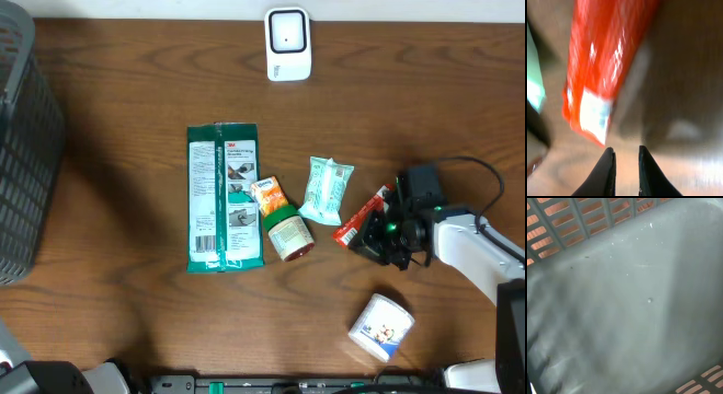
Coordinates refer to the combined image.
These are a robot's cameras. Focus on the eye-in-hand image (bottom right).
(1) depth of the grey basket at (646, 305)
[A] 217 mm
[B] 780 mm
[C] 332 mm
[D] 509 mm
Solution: [C]
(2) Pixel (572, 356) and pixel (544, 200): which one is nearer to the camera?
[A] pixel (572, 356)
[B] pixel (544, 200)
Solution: [B]
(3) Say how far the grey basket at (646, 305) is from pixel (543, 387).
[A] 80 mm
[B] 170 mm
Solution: [B]
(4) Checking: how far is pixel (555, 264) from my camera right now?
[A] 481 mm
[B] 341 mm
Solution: [B]
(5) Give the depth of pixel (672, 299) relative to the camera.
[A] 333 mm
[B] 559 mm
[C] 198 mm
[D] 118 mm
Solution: [A]
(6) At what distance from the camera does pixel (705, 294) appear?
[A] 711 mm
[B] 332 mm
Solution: [B]
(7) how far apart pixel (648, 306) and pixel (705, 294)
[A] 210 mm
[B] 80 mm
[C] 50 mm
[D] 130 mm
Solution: [B]
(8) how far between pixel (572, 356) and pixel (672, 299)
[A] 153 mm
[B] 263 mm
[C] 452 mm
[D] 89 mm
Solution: [A]
